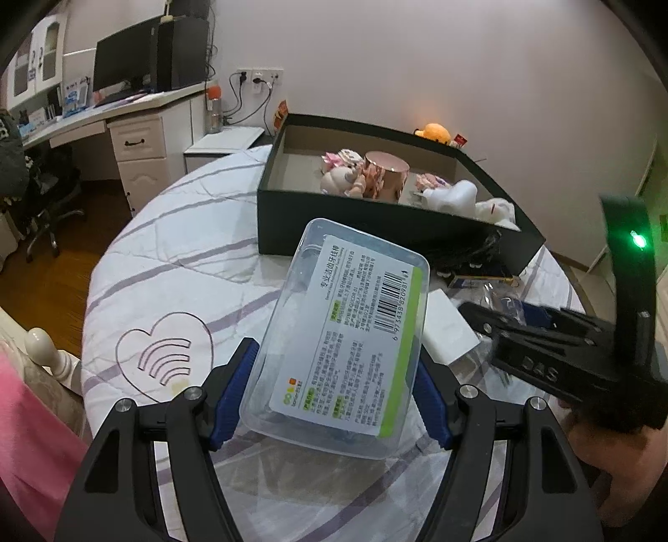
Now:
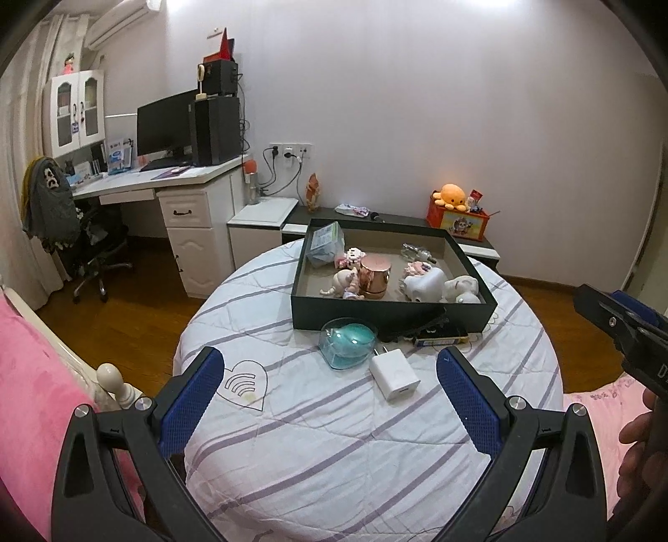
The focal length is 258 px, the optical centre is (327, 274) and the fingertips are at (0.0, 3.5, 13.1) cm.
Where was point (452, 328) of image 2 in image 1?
[496, 264]
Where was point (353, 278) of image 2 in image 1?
[357, 176]
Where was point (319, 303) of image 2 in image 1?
[307, 203]
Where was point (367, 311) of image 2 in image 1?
[383, 223]
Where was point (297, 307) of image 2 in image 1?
[268, 211]
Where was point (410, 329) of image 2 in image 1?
[446, 259]
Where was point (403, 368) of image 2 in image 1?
[456, 322]
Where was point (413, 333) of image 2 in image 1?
[451, 266]
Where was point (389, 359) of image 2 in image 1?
[433, 306]
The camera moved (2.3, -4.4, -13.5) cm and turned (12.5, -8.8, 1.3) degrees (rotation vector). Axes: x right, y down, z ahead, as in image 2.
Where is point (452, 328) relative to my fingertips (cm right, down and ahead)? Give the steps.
Match in image 1: (496, 264)
Lens distortion: too large to triangulate
Estimated depth ≈ 31.9 cm
Right of the camera ≈ 17.1 cm
Down from the camera ≈ 7.4 cm
From the fingertips = (right, down, depth) - fingertips = (17.1, 7.4, 31.9) - (0.0, 3.5, 13.1) = (17.1, 3.9, 18.8) cm
Would closing now pinch that exact spot? no
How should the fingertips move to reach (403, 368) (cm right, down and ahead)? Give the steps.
Match in image 1: (456, 322)
Lens distortion: large, but it has little effect on this depth
Corrected for the turn = (456, 322) rotated by (-12.5, 8.8, -1.3) degrees = (524, 388)
Shift in x = 524 - 403 = 121 px
Pixels from centre = 524 - 327 = 197 px
Depth = (focal length · move right - pixels from centre · move ahead) / shift = (258 · 2.3 - 197 · (-13.5)) / 121 = (593.4 - (-2659.5)) / 121 = 3252.9 / 121 = 26.9 cm
Right of the camera ≈ 8.6 cm
Down from the camera ≈ 10.7 cm
From the fingertips = (right, down, depth) - fingertips = (8.6, 10.7, 26.9) - (0.0, 3.5, 13.1) = (8.6, 7.2, 13.8) cm
Would closing now pinch that exact spot? no
